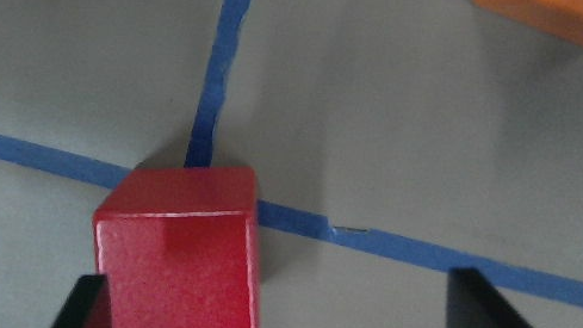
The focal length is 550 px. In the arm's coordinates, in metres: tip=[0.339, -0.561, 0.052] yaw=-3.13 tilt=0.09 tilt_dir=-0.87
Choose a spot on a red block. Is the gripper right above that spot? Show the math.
Red block: pixel (178, 276)
Spot straight below the gripper: (273, 226)
Offset right in the image ≈ -0.029 m
Offset up in the image ≈ -0.001 m
Image right, in the arm's axes = (cos(yaw), sin(yaw)) = (cos(-3.13), sin(-3.13)) = (-1.000, -0.012)
Image up, in the arm's axes = (-sin(yaw), cos(yaw)) = (0.012, -1.000)
Move = offset right · image right + offset up · image up = -0.029 · (-1.000, -0.012) + (-0.001) · (0.012, -1.000) = (0.029, 0.001) m
New position = tip + move = (0.339, -0.561) + (0.029, 0.001) = (0.368, -0.560) m
Length of the move = √(0.029² + 0.001²) = 0.029 m
Lined up (within 0.02 m)? 0.029 ≥ 0.02, so no
